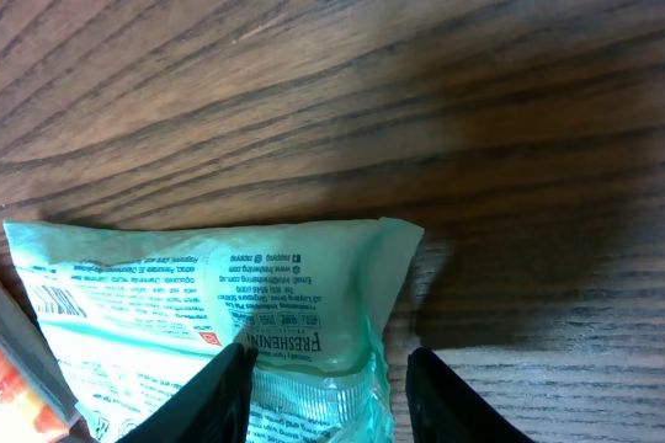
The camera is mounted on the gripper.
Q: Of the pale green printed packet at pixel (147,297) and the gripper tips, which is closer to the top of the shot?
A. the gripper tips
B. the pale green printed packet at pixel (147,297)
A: B
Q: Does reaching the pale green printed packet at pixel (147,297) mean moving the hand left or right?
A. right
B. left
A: B
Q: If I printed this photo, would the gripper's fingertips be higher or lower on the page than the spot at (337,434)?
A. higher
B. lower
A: A
